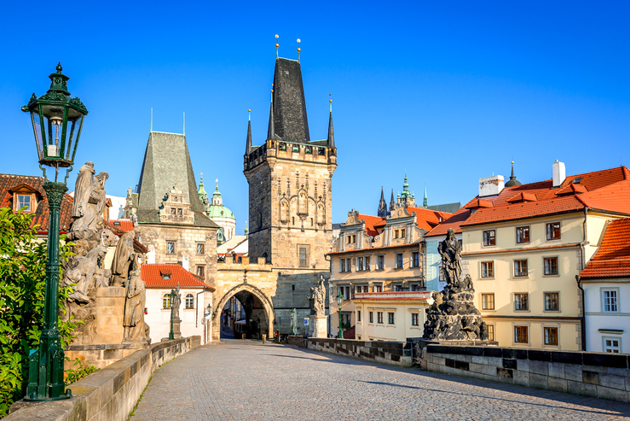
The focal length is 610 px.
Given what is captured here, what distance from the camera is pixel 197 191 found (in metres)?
65.6

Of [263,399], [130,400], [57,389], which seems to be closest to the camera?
[57,389]

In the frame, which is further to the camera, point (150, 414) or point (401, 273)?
point (401, 273)

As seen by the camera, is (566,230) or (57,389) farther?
(566,230)

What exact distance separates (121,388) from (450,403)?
5.73 m

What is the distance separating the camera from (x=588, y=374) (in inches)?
451

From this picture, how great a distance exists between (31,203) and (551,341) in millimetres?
28737

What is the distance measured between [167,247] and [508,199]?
106ft

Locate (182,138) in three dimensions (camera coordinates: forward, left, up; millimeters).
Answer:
(66886, 14653, 7889)

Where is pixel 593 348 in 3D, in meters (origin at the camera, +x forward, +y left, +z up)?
(28.99, -13.28, -6.58)

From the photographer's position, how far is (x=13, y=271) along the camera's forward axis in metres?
9.67

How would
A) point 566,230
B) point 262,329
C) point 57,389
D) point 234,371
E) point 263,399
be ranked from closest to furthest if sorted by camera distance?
point 57,389
point 263,399
point 234,371
point 566,230
point 262,329

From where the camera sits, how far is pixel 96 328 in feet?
44.8

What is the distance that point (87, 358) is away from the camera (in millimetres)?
13335

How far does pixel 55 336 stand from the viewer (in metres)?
6.29

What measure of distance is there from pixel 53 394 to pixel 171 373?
39.9 feet

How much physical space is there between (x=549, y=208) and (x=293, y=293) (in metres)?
34.9

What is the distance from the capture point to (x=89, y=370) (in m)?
10.4

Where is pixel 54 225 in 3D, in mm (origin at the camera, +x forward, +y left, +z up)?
(6712, 2880, -161)

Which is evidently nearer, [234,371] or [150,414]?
[150,414]

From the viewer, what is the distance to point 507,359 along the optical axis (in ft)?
44.7

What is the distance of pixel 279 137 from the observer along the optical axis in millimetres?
66454

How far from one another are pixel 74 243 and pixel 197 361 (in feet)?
39.2
